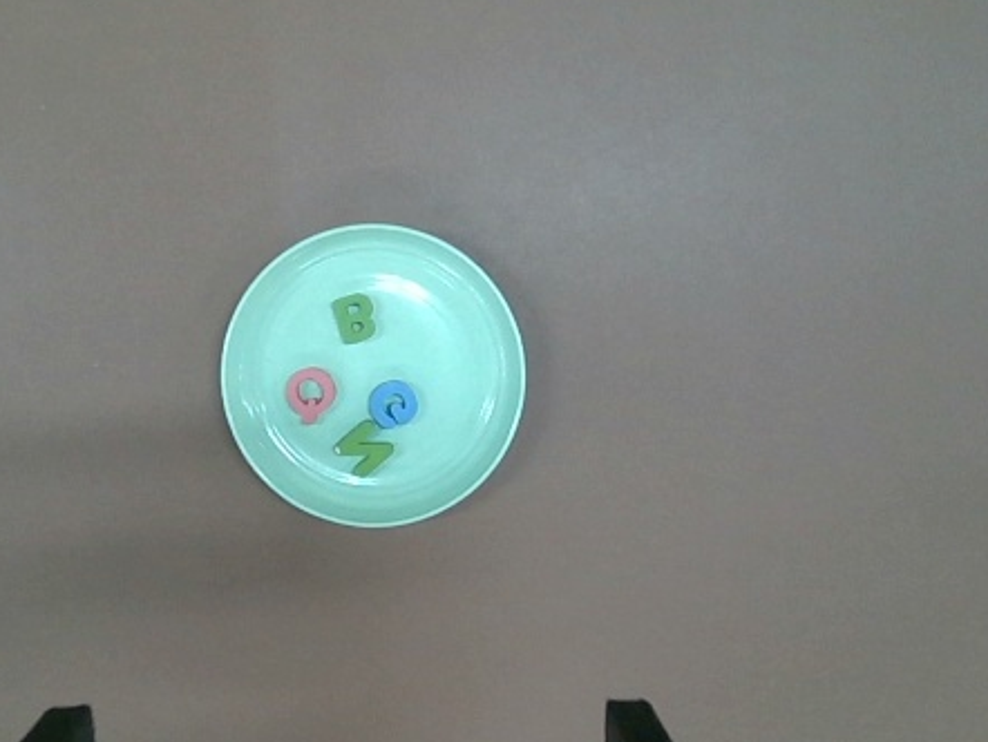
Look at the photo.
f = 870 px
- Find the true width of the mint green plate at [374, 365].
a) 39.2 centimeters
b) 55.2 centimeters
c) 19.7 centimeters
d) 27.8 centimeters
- c
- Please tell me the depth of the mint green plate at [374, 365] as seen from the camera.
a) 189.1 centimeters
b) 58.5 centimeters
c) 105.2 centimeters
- b
